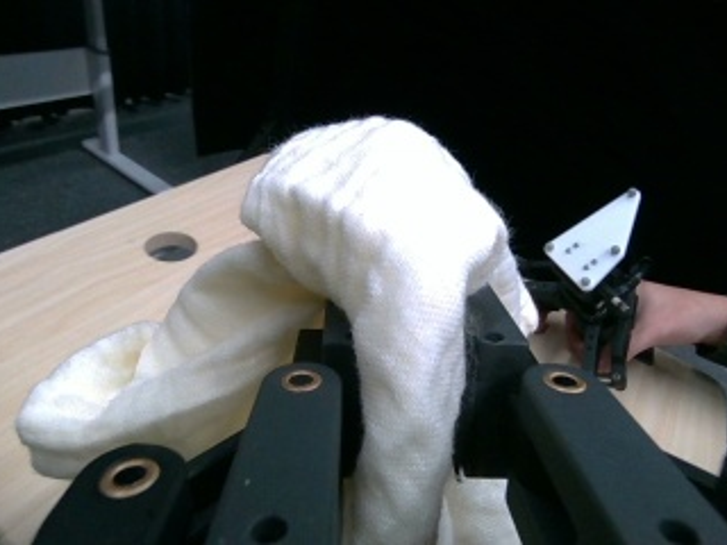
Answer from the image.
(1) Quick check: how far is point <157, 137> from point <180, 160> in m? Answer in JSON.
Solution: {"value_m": 0.199}
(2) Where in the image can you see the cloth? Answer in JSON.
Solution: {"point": [378, 262]}
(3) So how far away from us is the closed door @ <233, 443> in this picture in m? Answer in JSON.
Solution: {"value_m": null}
